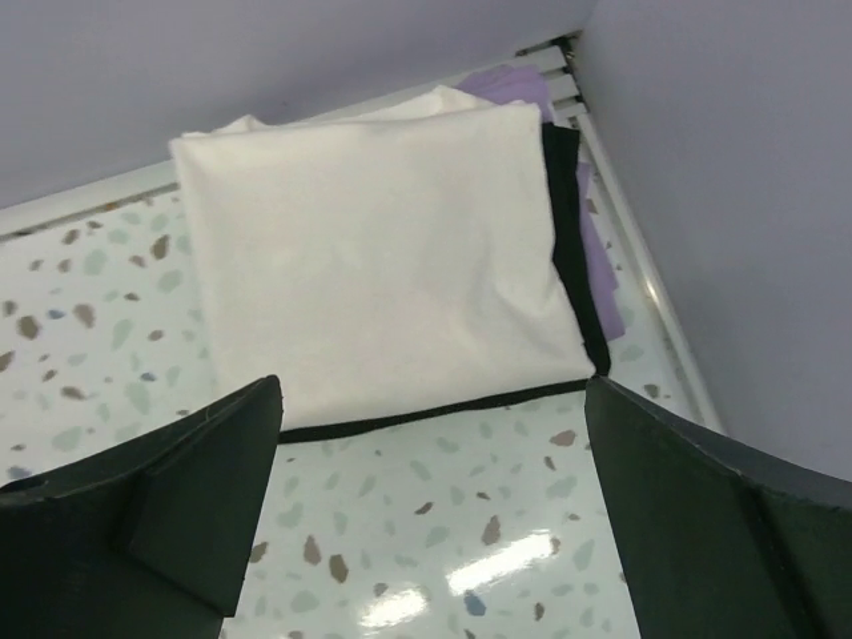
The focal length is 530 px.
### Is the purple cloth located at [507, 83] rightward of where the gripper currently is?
Yes.

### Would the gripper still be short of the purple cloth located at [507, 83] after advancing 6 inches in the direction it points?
Yes.

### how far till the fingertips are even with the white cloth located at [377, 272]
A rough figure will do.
Roughly 7 inches.

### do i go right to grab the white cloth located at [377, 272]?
No.

